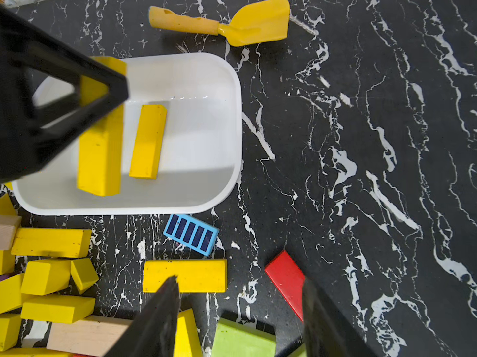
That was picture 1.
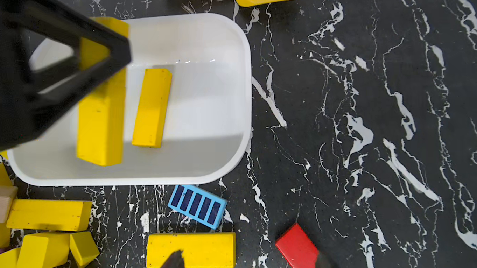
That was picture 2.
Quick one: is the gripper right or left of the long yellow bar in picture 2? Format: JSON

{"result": "right"}

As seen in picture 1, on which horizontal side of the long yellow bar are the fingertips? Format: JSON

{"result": "right"}

